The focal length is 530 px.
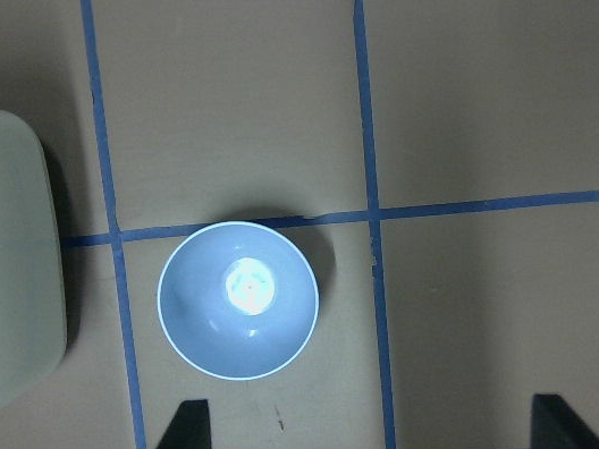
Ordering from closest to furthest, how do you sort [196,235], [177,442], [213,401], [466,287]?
1. [177,442]
2. [196,235]
3. [466,287]
4. [213,401]

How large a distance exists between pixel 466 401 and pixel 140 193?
0.361 m

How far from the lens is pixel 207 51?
0.472 meters

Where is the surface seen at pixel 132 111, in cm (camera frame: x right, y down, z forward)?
(-15.1, -10.2, 48.4)

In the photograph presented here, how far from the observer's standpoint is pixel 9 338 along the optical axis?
41.4 centimetres

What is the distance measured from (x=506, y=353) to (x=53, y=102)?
475 mm

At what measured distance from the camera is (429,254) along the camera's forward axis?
475 mm

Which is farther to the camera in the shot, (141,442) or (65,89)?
(141,442)

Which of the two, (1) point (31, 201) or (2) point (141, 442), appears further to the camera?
(2) point (141, 442)

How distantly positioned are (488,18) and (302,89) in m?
0.173

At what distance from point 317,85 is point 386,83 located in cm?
6.1

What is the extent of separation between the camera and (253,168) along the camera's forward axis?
48.2 cm

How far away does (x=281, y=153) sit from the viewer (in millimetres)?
477

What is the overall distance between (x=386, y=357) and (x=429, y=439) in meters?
0.090

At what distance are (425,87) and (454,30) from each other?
0.055m

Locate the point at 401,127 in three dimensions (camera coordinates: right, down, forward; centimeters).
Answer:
(9.1, -8.7, 46.5)

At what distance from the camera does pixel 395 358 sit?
0.490 metres

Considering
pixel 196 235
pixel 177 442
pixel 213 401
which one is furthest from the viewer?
pixel 213 401

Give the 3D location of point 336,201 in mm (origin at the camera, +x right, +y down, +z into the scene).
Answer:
(34, -21, 478)

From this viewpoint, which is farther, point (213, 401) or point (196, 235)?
point (213, 401)

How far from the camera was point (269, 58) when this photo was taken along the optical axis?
46.8 cm

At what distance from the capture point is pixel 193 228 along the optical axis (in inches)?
19.44

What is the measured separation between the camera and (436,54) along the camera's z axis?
1.492ft
